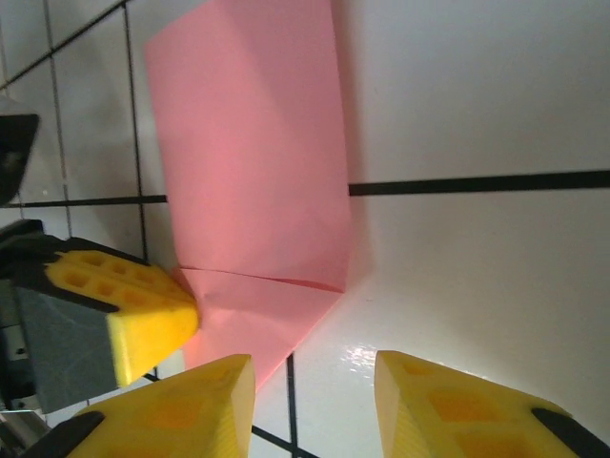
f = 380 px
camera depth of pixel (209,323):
17 centimetres
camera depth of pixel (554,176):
9 centimetres
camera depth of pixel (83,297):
14 centimetres
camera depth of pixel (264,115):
14 centimetres
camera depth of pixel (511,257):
9 centimetres
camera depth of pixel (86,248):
18 centimetres
